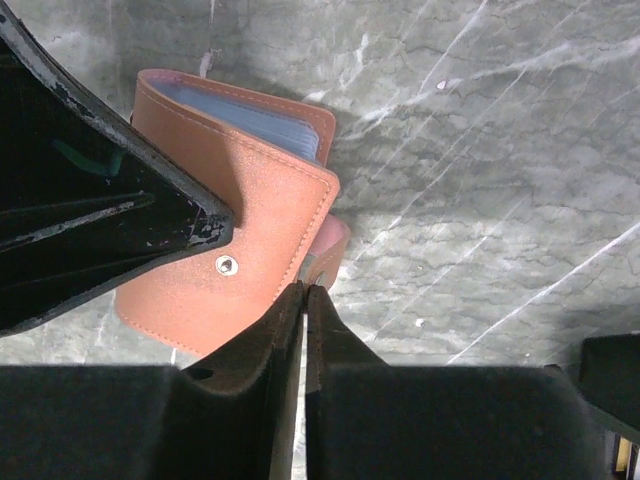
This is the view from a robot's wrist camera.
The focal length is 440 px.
What's the depth to the point at [334, 145] (cm)? 16.8 centimeters
What's the depth to the point at [460, 74] (cm)? 15.0 centimeters
What's the depth to the point at [28, 260] (cm)? 10.9 centimeters
What's the depth to the point at [522, 275] (cm)? 18.9 centimeters
What's the depth to the point at [160, 295] (cm)? 18.0 centimeters
What's the depth to the point at [245, 303] (cm)? 17.6 centimeters
What's the 3D distance the point at [334, 145] to the point at [522, 275] (cm)? 10.0 centimeters
Has the point at [24, 256] got more than 20 centimeters of space between it and the camera? no
